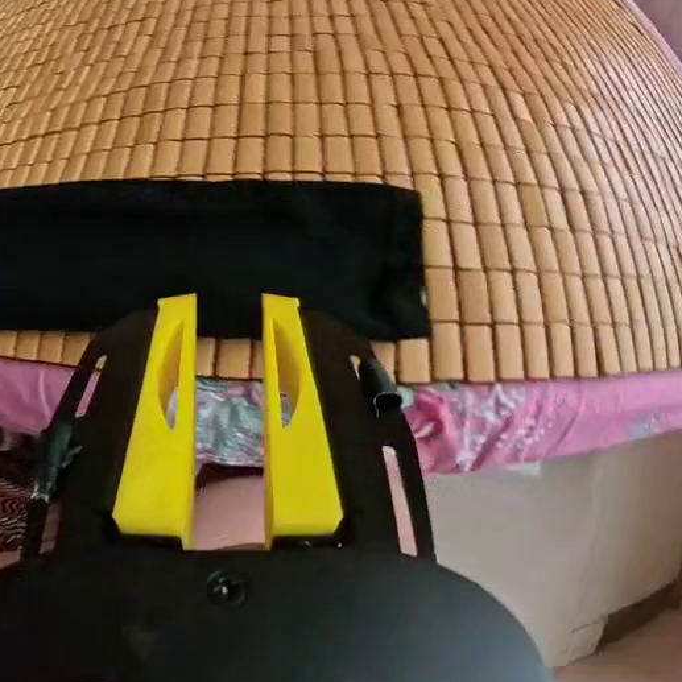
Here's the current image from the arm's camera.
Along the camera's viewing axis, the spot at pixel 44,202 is 9.5 in out.
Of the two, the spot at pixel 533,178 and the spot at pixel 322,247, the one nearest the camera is the spot at pixel 322,247.
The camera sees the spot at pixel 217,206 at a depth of 10.1 in.
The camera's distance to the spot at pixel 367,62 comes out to 12.5 in.
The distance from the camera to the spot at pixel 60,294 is 9.2 in.
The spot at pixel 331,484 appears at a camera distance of 2.7 in.
